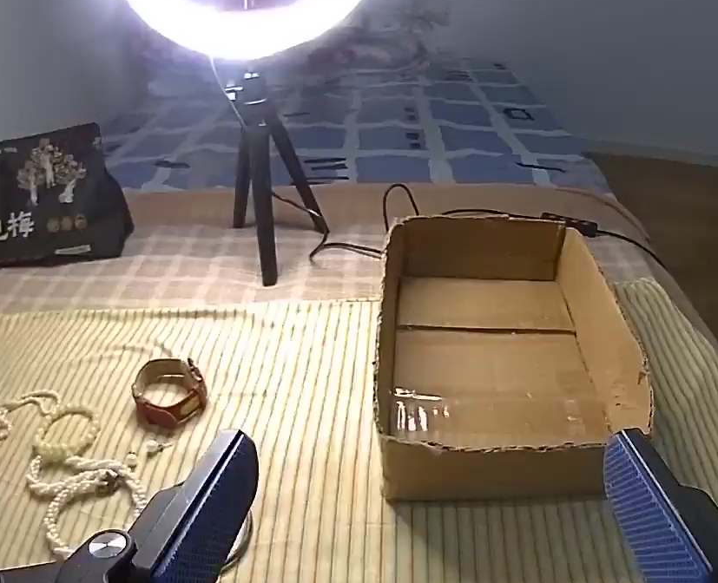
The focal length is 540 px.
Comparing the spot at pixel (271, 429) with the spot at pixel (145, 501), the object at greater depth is the spot at pixel (271, 429).
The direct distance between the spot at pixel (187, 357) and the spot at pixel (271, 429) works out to 11.2 centimeters.
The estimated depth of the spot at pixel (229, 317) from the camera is 46.8 centimeters.
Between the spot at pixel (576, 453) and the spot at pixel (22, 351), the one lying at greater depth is the spot at pixel (22, 351).
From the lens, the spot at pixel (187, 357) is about 43.1 centimeters away.
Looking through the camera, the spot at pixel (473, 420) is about 35.9 centimeters away.
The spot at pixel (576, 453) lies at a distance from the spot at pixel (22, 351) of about 47.6 centimeters.
